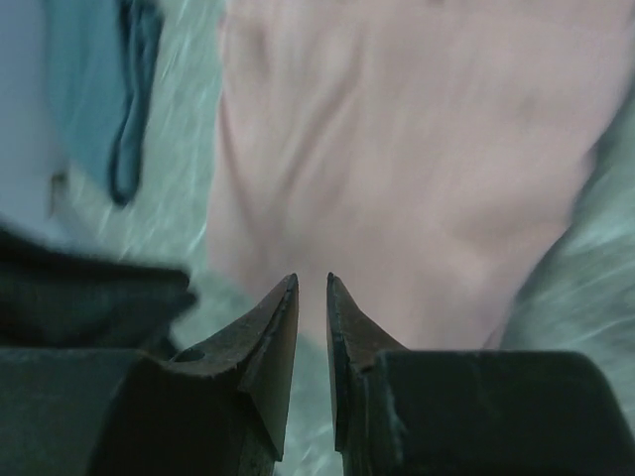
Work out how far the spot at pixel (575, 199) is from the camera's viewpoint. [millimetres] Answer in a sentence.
The camera is separated from the spot at pixel (575, 199) by 168 mm.
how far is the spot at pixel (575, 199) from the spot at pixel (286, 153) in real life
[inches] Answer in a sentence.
A straight line from the spot at pixel (286, 153) to the spot at pixel (575, 199) would be 7 in long.
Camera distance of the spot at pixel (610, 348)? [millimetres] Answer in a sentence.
Looking through the camera, the spot at pixel (610, 348) is about 169 mm away.
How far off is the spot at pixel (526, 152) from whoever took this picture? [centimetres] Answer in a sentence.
The spot at pixel (526, 152) is at a depth of 18 cm.
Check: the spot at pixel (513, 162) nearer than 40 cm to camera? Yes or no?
Yes.
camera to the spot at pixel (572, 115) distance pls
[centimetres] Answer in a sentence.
Seen from the camera, the spot at pixel (572, 115) lies at a depth of 16 cm.
